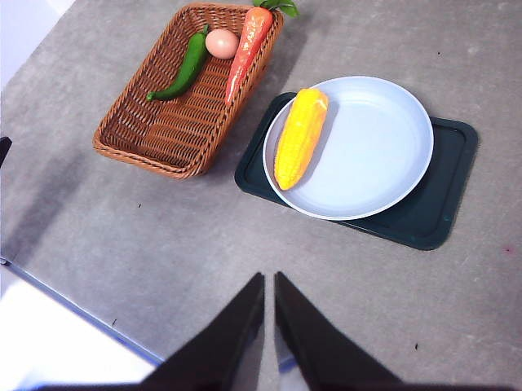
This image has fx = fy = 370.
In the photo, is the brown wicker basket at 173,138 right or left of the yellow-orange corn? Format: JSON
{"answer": "left"}

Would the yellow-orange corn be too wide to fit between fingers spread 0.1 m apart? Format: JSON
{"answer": false}

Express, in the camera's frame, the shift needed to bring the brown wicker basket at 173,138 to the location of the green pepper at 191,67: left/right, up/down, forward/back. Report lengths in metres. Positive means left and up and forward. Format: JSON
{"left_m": -0.022, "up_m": 0.113, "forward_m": 0.021}

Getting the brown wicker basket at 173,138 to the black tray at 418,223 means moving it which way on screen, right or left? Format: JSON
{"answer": "right"}

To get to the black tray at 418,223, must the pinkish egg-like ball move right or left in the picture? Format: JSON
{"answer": "right"}

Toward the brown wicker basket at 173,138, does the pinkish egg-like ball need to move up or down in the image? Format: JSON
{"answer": "down"}

